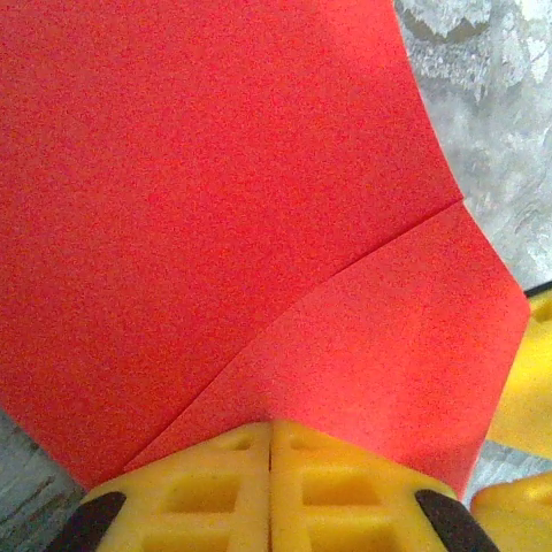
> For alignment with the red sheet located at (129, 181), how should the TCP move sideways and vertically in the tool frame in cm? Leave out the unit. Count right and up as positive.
(-2.1, 5.6)
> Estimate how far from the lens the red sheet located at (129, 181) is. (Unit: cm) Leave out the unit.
6.6
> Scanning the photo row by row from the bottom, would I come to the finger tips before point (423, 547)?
no
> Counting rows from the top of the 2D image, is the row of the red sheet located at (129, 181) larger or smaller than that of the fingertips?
smaller
